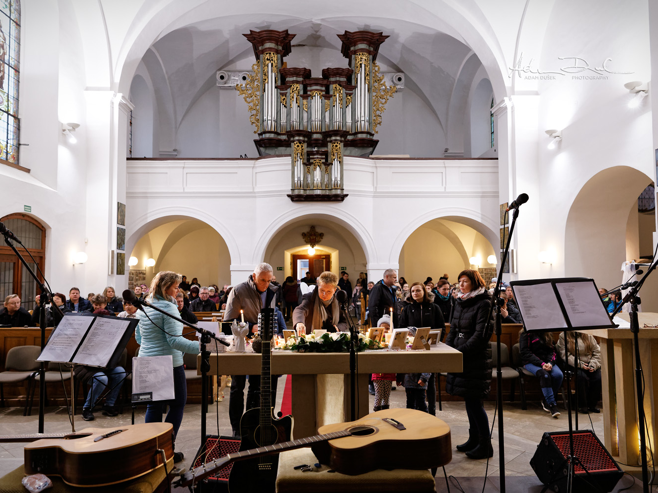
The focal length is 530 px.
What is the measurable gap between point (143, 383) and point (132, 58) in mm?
9965

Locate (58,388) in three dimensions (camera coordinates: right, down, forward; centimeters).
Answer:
(-313, 165, 611)

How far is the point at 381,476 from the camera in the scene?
2508 mm

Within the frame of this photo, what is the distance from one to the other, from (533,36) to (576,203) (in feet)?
12.2

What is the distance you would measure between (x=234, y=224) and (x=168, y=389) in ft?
29.5

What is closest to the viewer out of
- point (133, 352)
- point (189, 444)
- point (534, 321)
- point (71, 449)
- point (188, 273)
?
point (71, 449)

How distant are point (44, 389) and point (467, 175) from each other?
10.8 meters

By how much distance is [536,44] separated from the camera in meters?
11.1

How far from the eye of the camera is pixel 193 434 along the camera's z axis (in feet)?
16.2

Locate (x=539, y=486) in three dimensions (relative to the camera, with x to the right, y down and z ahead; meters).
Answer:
(1.40, 1.60, 3.55)

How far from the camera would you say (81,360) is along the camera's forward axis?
3.06 metres

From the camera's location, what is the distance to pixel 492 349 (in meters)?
6.23

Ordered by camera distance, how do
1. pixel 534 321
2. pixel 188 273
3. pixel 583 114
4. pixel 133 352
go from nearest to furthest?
pixel 534 321 < pixel 133 352 < pixel 583 114 < pixel 188 273

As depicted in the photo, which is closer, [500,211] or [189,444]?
[189,444]

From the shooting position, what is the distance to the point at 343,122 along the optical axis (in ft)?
42.4

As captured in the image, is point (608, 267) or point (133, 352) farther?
point (608, 267)

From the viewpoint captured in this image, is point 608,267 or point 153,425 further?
point 608,267

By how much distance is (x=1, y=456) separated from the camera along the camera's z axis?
4275 mm

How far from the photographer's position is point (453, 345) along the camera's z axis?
432 centimetres

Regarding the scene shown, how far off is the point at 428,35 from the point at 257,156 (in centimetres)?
618

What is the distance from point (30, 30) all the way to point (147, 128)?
17.7 ft

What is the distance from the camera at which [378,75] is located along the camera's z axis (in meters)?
13.5

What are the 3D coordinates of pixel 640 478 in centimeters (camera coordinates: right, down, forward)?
(210, 157, 360)
